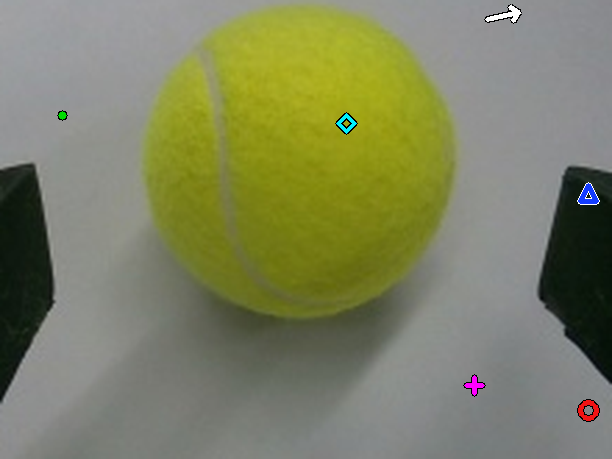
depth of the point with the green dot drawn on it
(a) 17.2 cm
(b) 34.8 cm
(a) 17.2 cm
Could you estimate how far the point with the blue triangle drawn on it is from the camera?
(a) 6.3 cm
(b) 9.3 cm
(b) 9.3 cm
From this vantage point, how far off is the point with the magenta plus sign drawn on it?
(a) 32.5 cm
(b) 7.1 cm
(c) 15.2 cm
(c) 15.2 cm
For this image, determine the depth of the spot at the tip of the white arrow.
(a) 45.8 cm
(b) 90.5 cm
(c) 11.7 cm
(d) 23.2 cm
(d) 23.2 cm
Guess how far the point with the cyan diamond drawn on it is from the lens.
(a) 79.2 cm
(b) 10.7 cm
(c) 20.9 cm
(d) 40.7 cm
(b) 10.7 cm
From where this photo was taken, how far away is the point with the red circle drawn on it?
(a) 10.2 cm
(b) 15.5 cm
(b) 15.5 cm
